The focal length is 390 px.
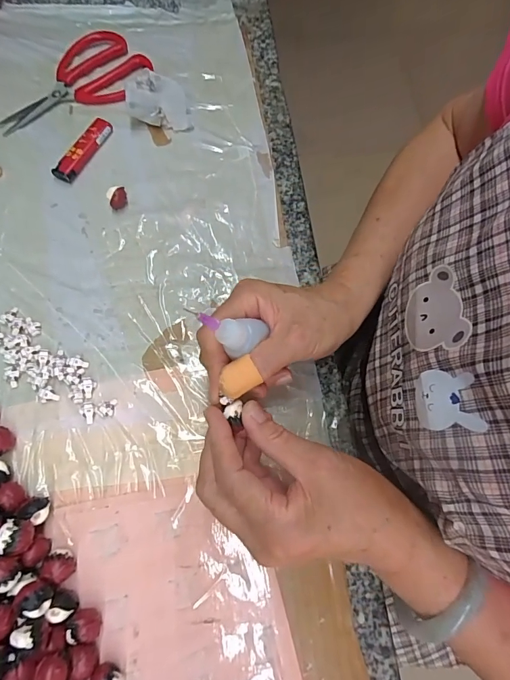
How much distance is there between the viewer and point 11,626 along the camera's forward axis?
228 millimetres

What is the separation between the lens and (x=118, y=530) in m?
0.272

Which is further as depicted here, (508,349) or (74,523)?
(74,523)

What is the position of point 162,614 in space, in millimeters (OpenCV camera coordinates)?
(-61, 182, 256)

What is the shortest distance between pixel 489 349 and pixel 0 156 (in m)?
0.447

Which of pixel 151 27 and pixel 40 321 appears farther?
pixel 151 27

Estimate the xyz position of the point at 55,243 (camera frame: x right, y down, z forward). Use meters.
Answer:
(-0.180, -0.087, 0.348)

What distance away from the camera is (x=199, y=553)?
0.878 feet

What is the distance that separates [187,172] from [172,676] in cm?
40.0

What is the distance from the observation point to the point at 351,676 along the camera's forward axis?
0.818 ft

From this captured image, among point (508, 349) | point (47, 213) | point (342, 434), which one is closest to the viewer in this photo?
point (508, 349)

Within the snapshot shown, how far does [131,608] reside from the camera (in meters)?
0.258

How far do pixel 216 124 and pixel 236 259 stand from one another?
6.38 inches

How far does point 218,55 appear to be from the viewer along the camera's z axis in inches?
17.35

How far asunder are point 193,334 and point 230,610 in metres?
0.199

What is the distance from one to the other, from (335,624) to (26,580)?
0.667ft

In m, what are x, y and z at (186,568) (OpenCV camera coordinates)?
(-0.047, 0.157, 0.265)

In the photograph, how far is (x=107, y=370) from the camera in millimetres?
308

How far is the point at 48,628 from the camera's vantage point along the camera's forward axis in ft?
0.767

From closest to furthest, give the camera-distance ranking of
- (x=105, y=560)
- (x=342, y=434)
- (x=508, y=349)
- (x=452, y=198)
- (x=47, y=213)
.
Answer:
1. (x=508, y=349)
2. (x=452, y=198)
3. (x=105, y=560)
4. (x=342, y=434)
5. (x=47, y=213)

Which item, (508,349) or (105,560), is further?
(105,560)

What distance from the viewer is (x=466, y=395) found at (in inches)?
7.75

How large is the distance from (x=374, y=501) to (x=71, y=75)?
0.497 metres
